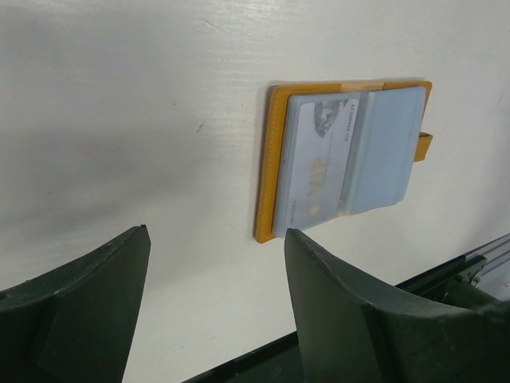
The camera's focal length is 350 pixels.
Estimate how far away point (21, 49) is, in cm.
13.0
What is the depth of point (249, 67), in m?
0.186
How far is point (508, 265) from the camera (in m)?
0.619
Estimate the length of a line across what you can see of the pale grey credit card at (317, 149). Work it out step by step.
Physical size: about 9.1 cm
Edge pixels: (307, 227), (325, 94)
Size in pixels = sqrt((325 - 307)^2 + (227 - 94)^2) = 134 px
